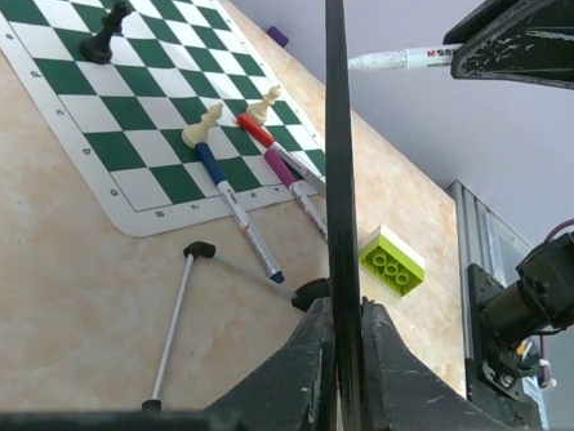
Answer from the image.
Q: Using clock directions with 12 straight ahead, is the white marker at [423, 57] nearer 3 o'clock or 9 o'clock for someone in front of the camera facing it?
Options: 3 o'clock | 9 o'clock
A: 9 o'clock
Q: If the picture stays fixed, which way must the frame move to put the white marker at [423, 57] in the centre, right or left?
Options: right | left
A: right
